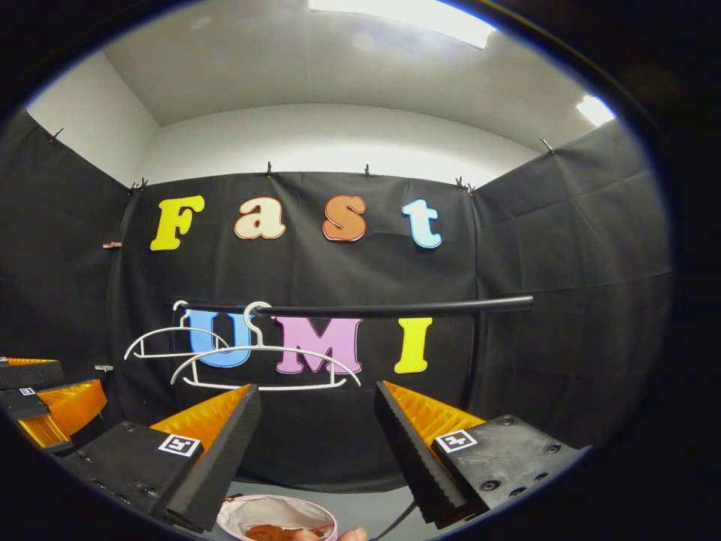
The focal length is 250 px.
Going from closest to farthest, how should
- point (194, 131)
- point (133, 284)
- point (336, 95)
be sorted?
point (133, 284) → point (194, 131) → point (336, 95)

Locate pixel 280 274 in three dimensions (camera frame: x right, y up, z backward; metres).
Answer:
(-0.341, -0.020, -0.989)

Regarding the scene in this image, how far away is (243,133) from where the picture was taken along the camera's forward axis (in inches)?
57.94

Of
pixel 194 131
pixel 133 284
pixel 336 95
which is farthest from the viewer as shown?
pixel 336 95

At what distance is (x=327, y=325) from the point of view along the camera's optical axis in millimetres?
965

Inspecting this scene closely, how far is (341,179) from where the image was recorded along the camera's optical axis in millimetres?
1202

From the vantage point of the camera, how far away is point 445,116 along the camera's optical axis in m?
2.19

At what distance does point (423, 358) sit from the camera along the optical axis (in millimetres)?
1030

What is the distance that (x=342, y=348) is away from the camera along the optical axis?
37.61 inches

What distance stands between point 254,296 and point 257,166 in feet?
2.76

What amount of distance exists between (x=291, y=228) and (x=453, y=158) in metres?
1.80

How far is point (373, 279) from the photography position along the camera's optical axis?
3.494 ft

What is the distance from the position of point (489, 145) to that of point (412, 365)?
2.86 meters

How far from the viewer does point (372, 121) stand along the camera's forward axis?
1.86 meters

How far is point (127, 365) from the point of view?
0.62m

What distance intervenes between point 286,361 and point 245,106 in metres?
2.53

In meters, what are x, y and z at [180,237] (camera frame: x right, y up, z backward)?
(-0.831, 0.186, -0.889)

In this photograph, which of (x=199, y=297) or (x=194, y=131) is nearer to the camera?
(x=199, y=297)

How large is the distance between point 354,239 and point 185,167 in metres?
1.43

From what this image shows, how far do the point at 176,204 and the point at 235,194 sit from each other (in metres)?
0.33

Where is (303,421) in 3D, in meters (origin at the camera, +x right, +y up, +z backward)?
(-0.214, -0.755, -0.848)

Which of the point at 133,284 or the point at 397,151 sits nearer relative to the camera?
the point at 133,284

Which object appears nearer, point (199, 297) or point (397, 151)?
point (199, 297)
